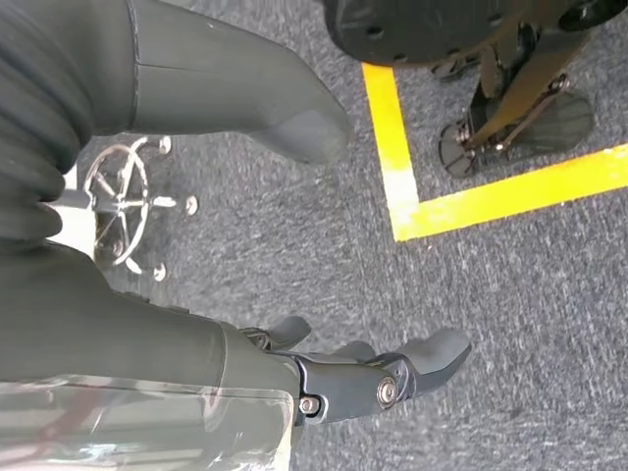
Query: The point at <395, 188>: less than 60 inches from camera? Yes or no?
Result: Yes.
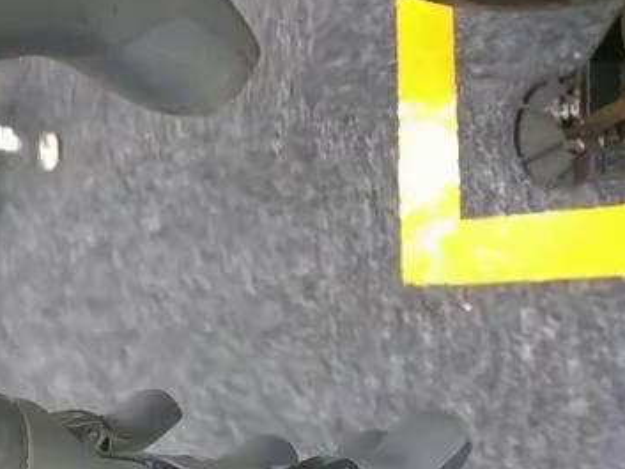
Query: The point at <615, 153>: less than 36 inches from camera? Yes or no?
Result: Yes.
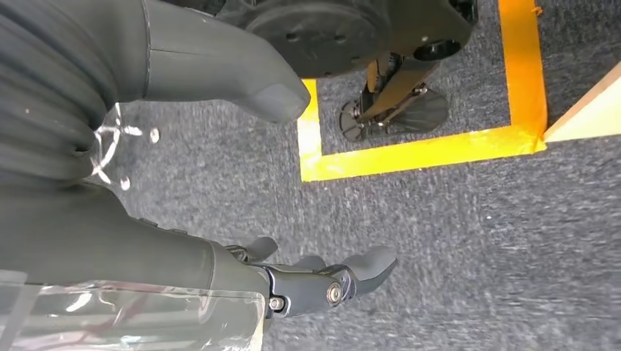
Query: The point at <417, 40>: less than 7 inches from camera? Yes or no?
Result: No.
